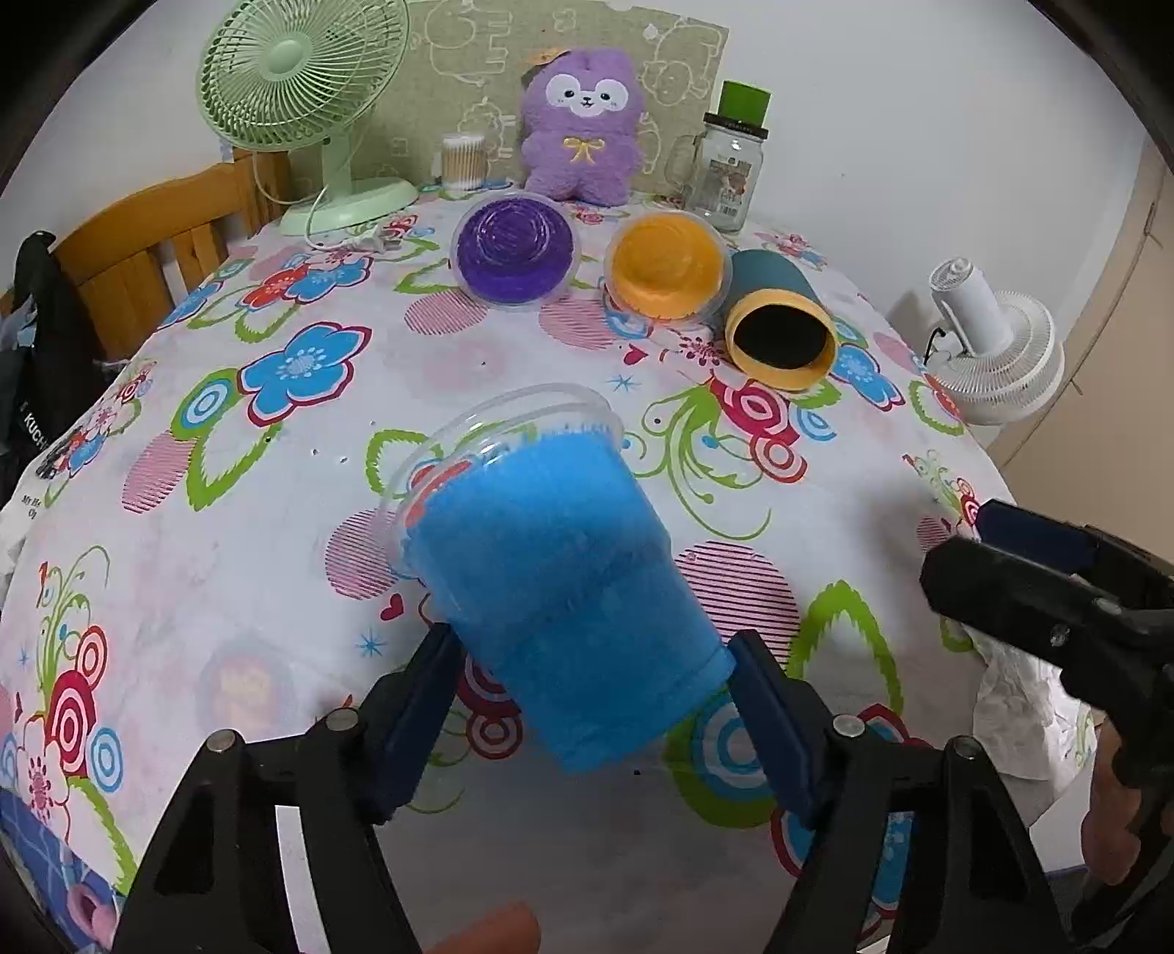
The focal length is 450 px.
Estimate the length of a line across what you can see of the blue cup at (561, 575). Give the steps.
Actual size ≈ 5.5 cm
Endpoints: (455, 629), (662, 525)
Size in the image = √((662 - 455)² + (629 - 525)²) = 232 px
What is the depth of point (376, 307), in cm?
25.2
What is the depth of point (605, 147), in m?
0.37
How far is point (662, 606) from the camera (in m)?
0.10
